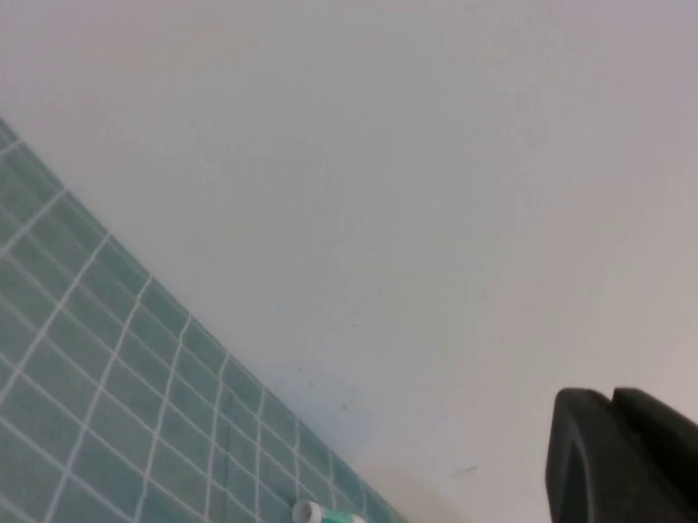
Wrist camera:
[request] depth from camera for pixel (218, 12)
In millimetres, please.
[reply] About 519 mm
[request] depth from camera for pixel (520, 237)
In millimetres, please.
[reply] About 595 mm
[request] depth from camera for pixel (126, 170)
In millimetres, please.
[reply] About 563 mm
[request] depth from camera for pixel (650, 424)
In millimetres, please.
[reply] About 98 mm
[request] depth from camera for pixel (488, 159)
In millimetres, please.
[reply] About 566 mm
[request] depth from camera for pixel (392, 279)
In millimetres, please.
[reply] About 610 mm
